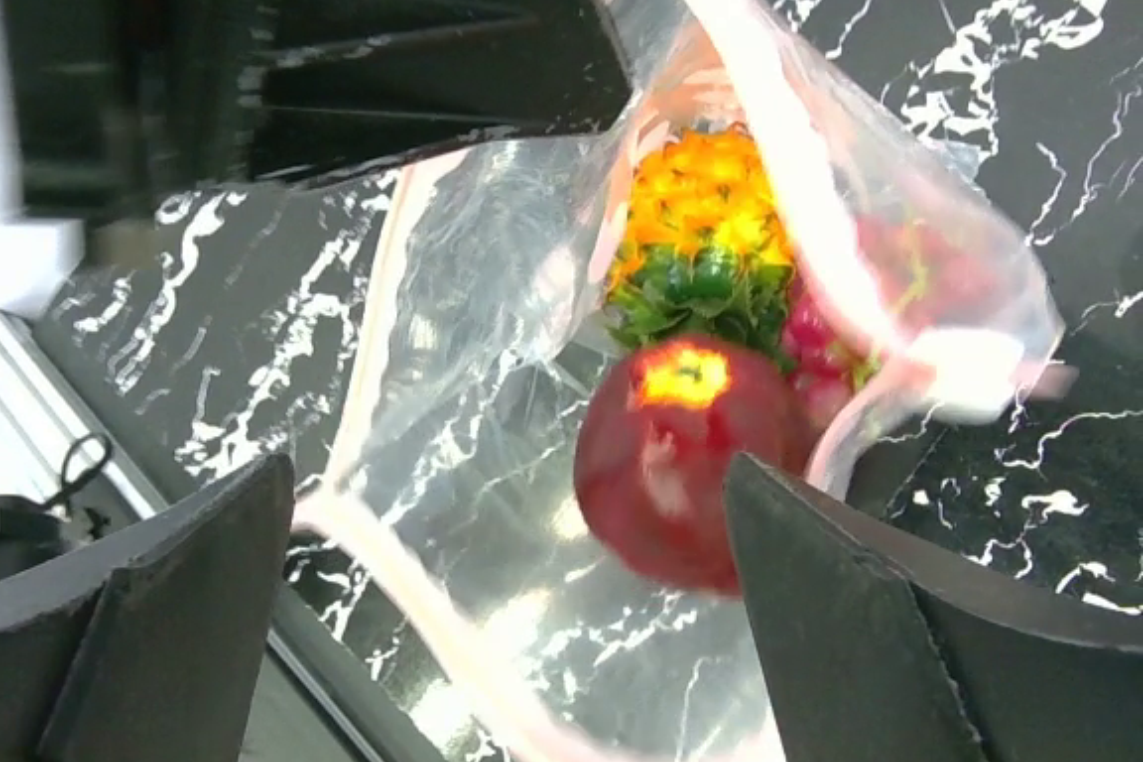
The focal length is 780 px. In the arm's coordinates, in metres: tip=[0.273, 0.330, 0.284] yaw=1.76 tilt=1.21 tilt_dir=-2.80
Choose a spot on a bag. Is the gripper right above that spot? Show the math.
Bag: at (449, 495)
Where the gripper would land: (618, 522)
Gap right in the picture ≈ -0.152 m
Gap up in the picture ≈ 0.045 m
Picture right, in the arm's axes = (cos(yaw), sin(yaw)) = (cos(1.76), sin(1.76)) = (-0.188, 0.982)
Picture up, in the arm's axes = (-sin(yaw), cos(yaw)) = (-0.982, -0.188)
Move = gap right × picture right + gap up × picture up = -0.152 × (-0.188, 0.982) + 0.045 × (-0.982, -0.188) = (-0.016, -0.158) m
New position = tip + move = (0.273, 0.330) + (-0.016, -0.158) = (0.257, 0.172) m
Length of the move = √((-0.016)² + (-0.158)²) = 0.159 m
Lined up (within 0.02 m)? 0.159 ≥ 0.02, so no
